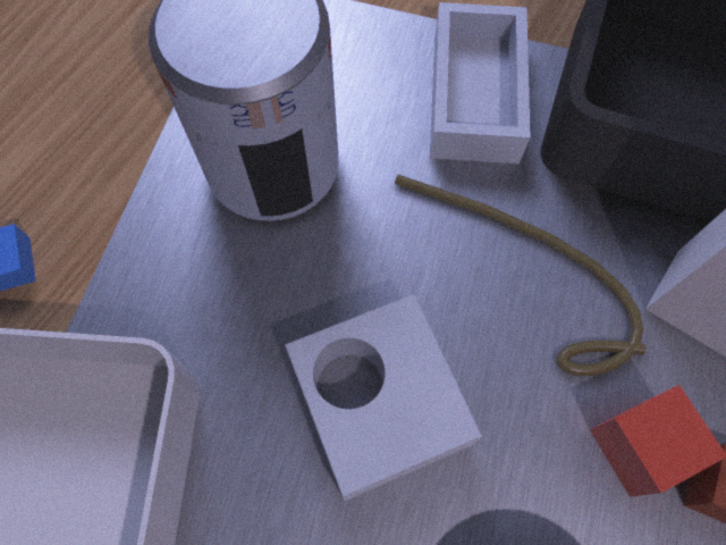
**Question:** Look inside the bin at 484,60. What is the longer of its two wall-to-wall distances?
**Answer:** 76 millimeters.

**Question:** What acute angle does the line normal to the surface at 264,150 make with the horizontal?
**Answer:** 0°.

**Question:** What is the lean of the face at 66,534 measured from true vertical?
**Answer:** 90°.

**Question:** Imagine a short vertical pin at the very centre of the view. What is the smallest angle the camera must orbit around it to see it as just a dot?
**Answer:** 22°.

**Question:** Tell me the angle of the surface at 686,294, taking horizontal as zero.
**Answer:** 90°.

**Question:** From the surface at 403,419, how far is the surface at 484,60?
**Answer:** 222 millimeters.

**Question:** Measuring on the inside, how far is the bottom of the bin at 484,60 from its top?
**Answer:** 20 millimeters.

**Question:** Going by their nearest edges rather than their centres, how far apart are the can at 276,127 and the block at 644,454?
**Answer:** 178 millimeters.

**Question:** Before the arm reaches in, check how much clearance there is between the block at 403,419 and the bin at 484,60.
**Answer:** 93 millimeters.

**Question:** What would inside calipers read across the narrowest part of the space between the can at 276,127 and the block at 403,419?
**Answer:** 72 millimeters.

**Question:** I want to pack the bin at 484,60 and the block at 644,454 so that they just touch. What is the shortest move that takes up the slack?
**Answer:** 141 millimeters.

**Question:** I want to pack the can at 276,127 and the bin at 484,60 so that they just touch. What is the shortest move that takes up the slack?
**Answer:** 51 millimeters.

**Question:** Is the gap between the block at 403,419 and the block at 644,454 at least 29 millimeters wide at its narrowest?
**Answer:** Yep.

